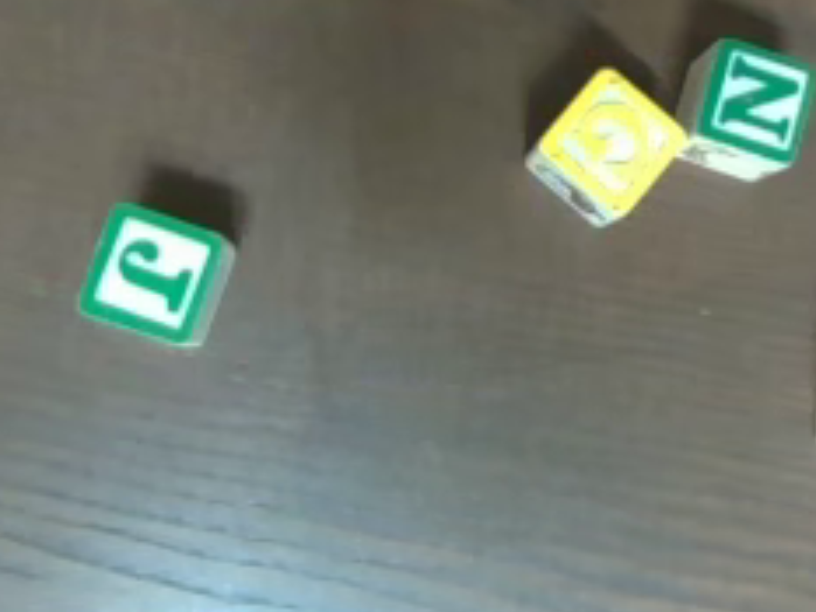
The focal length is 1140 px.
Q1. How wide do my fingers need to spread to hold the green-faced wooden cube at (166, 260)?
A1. 3.3 cm.

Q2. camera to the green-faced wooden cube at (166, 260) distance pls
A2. 29.0 cm.

